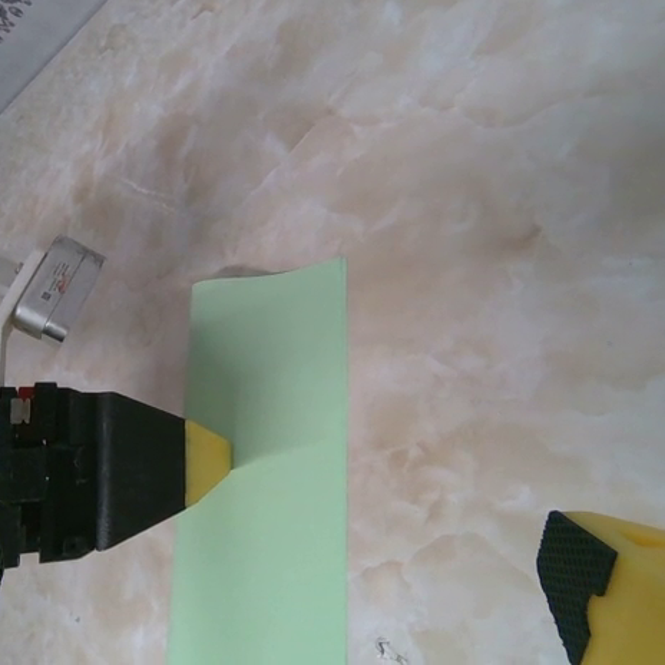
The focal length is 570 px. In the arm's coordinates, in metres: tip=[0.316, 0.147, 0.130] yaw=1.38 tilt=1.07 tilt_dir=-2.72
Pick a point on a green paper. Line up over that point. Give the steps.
Green paper: pixel (260, 571)
Going straight down, the gripper lands at: (551, 532)
Offset right in the picture ~ -0.128 m
Offset up in the picture ~ -0.016 m
Picture right, in the arm's axes = (cos(yaw), sin(yaw)) = (cos(1.38), sin(1.38)) = (0.190, 0.982)
Picture up, in the arm's axes = (-sin(yaw), cos(yaw)) = (-0.982, 0.190)
Move = offset right * picture right + offset up * picture up = -0.128 * (0.190, 0.982) + (-0.016) * (-0.982, 0.190) = (-0.009, -0.129) m
Target = tip + move = (0.316, 0.147) + (-0.009, -0.129) = (0.307, 0.018) m
Distance to move = sqrt((-0.009)**2 + (-0.129)**2) = 0.129 m
Lined up before the move (within 0.02 m)? 0.129 >= 0.02, so no
